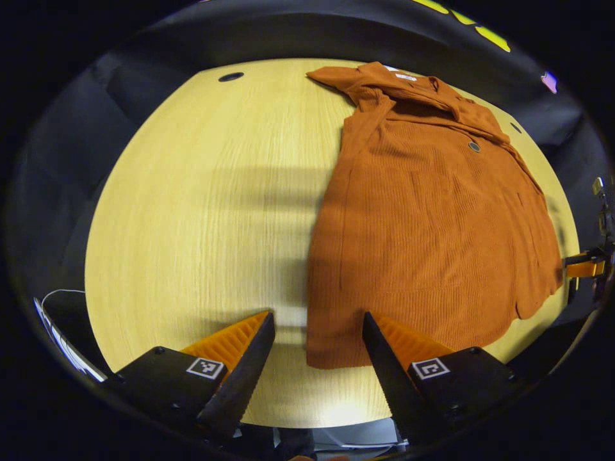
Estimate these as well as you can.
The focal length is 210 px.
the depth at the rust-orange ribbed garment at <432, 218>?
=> 6.4in.
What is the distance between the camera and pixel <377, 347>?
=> Estimated at 3.9in.
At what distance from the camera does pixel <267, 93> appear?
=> About 9.4in from the camera.
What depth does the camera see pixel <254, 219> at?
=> 6.7in from the camera.
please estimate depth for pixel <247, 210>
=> Approximately 6.8in.
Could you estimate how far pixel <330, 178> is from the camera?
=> Looks like 7.3in.
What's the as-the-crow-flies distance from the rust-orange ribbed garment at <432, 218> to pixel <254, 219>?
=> roughly 6.3in
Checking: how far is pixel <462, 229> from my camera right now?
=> Estimated at 6.3in.
